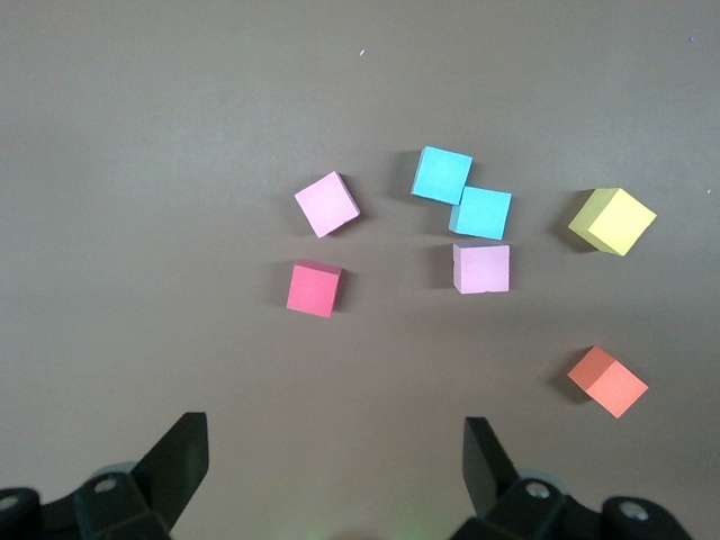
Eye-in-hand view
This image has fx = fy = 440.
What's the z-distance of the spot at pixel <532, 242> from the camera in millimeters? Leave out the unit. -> 611
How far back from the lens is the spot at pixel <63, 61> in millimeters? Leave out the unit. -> 585
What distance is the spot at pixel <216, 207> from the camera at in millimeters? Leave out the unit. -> 614
